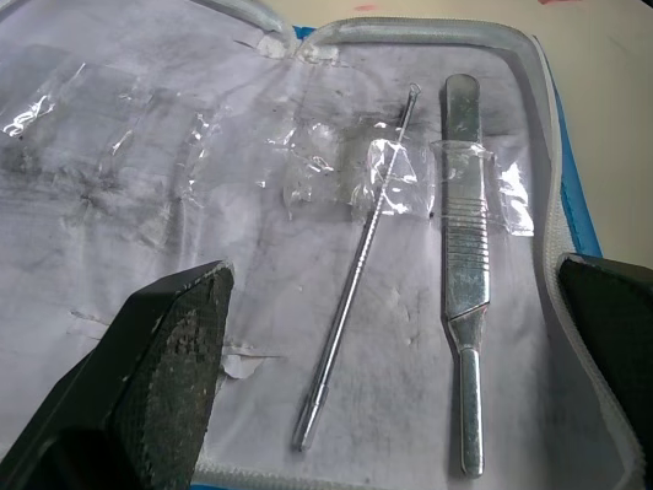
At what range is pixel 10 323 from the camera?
9.1cm

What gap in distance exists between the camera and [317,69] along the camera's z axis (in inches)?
6.20

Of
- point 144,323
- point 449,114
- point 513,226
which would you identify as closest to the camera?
point 144,323

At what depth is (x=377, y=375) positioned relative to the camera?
8.9 centimetres

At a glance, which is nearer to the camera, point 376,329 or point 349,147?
point 376,329

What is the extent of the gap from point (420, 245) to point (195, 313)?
0.05 m

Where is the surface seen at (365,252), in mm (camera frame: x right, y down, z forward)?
(9, 2, 108)

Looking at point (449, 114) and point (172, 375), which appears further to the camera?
point (449, 114)

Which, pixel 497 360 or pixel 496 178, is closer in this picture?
pixel 497 360

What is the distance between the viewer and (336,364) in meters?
0.09

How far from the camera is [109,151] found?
12.0cm

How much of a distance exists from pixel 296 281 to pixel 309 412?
0.03 metres

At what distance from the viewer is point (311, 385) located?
0.291ft

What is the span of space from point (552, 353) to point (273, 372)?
0.05 meters

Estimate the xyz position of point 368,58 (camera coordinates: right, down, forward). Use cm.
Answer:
(1.5, -6.4, 16.2)

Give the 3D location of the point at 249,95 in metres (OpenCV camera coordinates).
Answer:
(-0.023, -0.045, 0.144)

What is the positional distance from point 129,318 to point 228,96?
0.09 meters

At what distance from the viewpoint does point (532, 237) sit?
109mm

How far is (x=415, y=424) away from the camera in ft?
0.27

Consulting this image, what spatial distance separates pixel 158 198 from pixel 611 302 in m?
0.10

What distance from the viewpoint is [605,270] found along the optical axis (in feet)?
0.27

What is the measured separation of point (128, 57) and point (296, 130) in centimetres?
5.8

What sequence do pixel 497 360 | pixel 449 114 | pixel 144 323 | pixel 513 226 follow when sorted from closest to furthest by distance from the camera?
pixel 144 323 < pixel 497 360 < pixel 513 226 < pixel 449 114
